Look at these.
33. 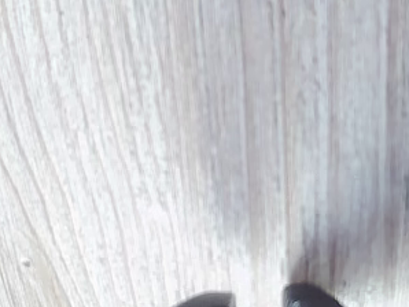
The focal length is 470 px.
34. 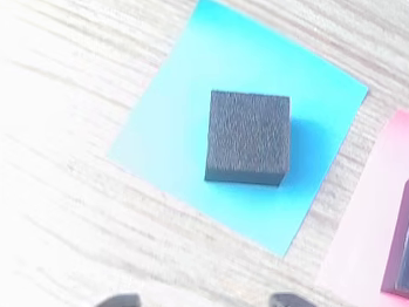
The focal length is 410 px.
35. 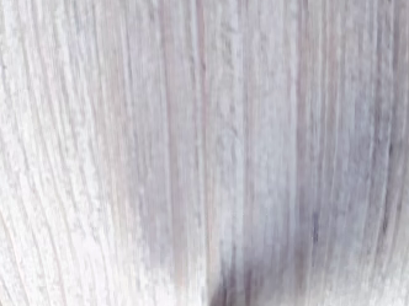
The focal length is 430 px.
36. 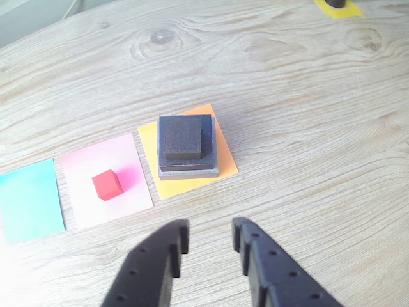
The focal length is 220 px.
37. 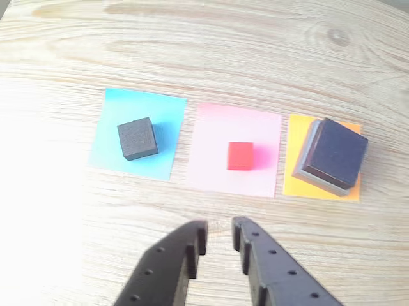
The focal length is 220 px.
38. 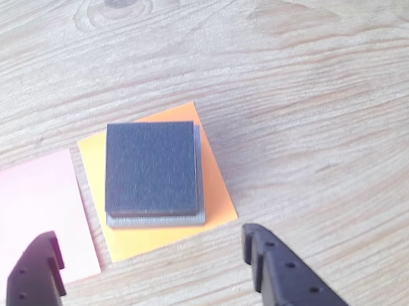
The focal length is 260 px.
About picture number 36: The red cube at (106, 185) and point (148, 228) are 10cm apart.
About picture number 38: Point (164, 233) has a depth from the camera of 31cm.
